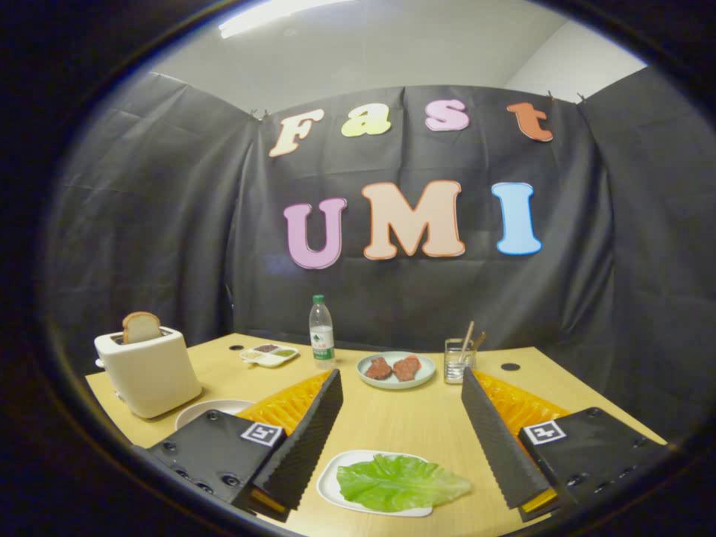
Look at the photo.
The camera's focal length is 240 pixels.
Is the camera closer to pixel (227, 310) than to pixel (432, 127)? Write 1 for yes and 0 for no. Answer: 0
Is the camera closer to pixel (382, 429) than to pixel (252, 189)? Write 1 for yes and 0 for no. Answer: 1
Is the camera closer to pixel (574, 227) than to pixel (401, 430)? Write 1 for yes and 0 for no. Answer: 0
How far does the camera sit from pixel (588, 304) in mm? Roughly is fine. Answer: 603 mm
